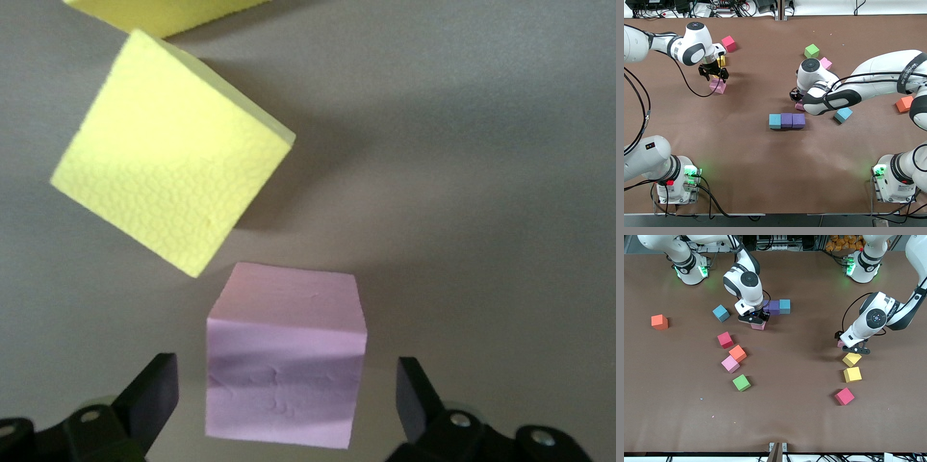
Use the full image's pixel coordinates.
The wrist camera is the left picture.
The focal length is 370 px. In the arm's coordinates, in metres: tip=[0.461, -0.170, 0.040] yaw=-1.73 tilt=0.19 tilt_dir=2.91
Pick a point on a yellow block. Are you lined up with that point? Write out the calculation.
Yellow block: at (169, 159)
Spot straight below the gripper: (287, 376)
Error right in the picture ≈ -0.035 m
Error up in the picture ≈ 0.097 m
Picture right, in the arm's axes = (cos(yaw), sin(yaw)) = (cos(-1.73), sin(-1.73)) = (-0.159, -0.987)
Picture up, in the arm's axes = (-sin(yaw), cos(yaw)) = (0.987, -0.159)
Move = error right × picture right + error up × picture up = -0.035 × (-0.159, -0.987) + 0.097 × (0.987, -0.159) = (0.101, 0.019) m
Goal = tip + move = (0.461, -0.170) + (0.101, 0.019) = (0.562, -0.151) m
Length of the move = √(0.101² + 0.019²) = 0.103 m
Lined up (within 0.02 m)? 0.103 ≥ 0.02, so no
